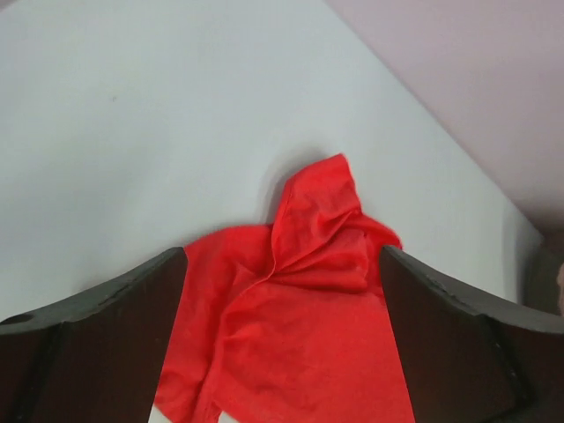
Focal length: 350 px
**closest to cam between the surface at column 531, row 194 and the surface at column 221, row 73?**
the surface at column 221, row 73

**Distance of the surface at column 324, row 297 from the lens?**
13.5 inches

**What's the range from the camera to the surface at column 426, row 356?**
4.0 inches

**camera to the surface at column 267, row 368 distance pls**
12.1 inches

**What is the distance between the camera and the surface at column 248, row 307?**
12.6 inches

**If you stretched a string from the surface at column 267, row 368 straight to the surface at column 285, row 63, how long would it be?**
14.8 inches

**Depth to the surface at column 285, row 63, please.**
18.1 inches

